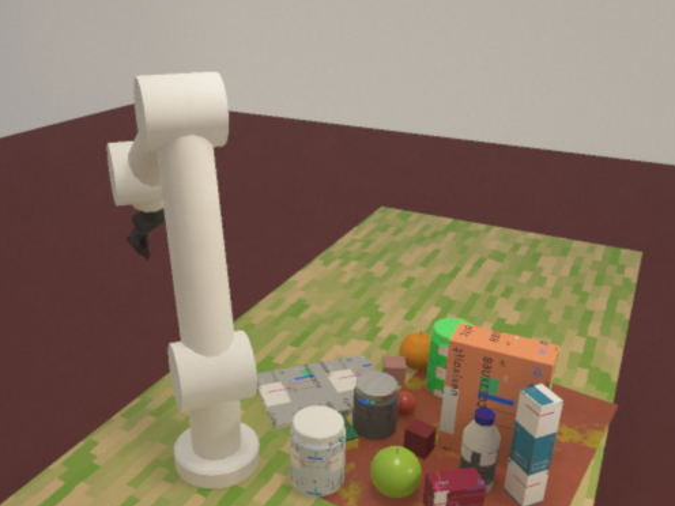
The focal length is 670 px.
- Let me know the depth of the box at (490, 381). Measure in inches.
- Depth: 41.4 inches.
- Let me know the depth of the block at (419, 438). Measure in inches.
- Depth: 43.4 inches.
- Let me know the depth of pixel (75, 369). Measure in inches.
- Depth: 93.5 inches.
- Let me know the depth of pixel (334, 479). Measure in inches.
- Depth: 40.0 inches.
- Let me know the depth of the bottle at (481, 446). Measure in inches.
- Depth: 39.7 inches.
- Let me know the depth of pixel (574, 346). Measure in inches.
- Depth: 57.6 inches.
